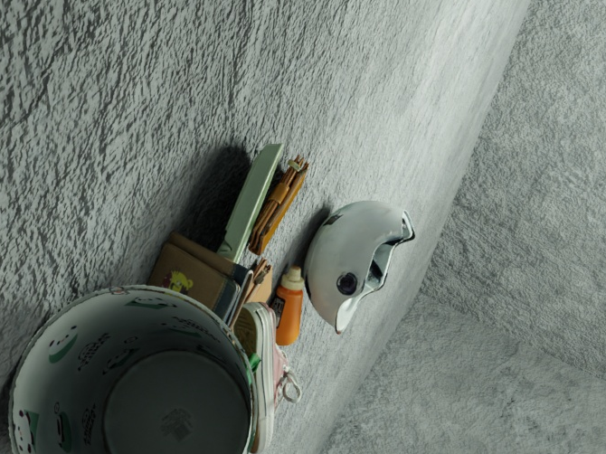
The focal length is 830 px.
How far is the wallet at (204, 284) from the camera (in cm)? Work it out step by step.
Opposite edges: (158, 256), (240, 297)
Actual span ≈ 10.3 cm
Span in the image = sqrt((240 - 158)^2 + (297 - 256)^2) = 92 px
Depth = focal length * actual span / span in the image = 830 * 10.3 / 92 = 92.9 cm
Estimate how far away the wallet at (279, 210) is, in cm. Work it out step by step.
Opposite edges: (304, 158), (250, 251)
Actual span ≈ 15.3 cm
Span in the image = sqrt((304 - 250)^2 + (251 - 158)^2) = 108 px
Depth = focal length * actual span / span in the image = 830 * 15.3 / 108 = 117.6 cm
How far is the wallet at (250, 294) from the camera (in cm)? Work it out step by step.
Opposite edges: (263, 257), (236, 336)
Actual span ≈ 13.1 cm
Span in the image = sqrt((263 - 236)^2 + (336 - 257)^2) = 83 px
Depth = focal length * actual span / span in the image = 830 * 13.1 / 83 = 131.0 cm
